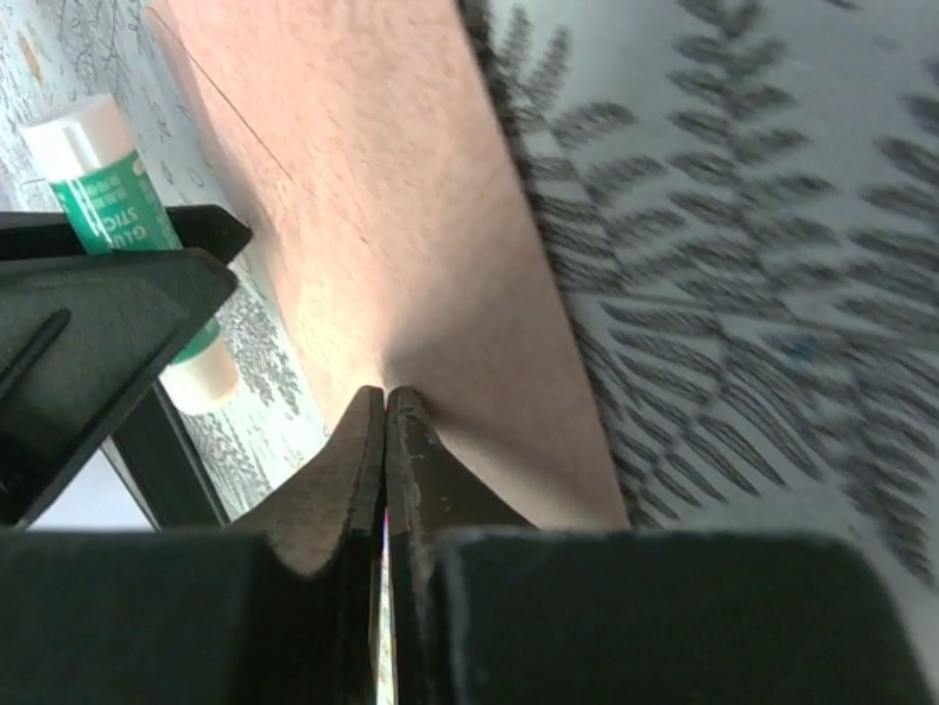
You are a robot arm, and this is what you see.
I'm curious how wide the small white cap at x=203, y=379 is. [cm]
~1.7 centimeters.
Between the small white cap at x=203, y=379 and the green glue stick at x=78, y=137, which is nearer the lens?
The green glue stick.
